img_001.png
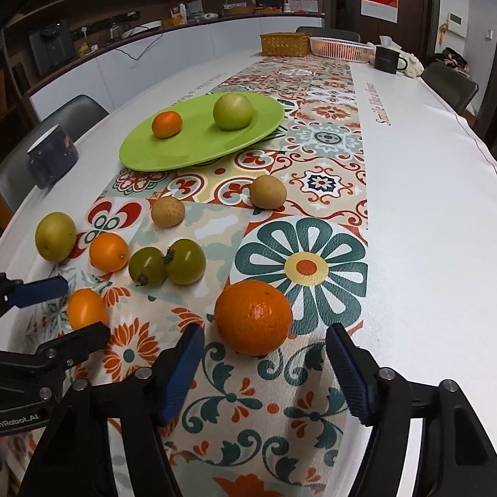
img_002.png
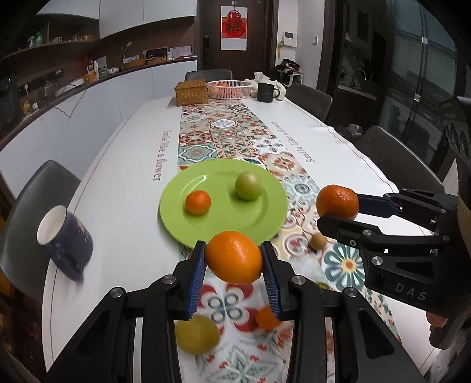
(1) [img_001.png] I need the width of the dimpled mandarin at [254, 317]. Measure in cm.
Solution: Around 4.0cm.
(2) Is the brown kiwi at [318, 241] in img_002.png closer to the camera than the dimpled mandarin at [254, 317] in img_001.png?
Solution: No.
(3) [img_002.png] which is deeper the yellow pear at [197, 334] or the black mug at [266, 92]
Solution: The black mug.
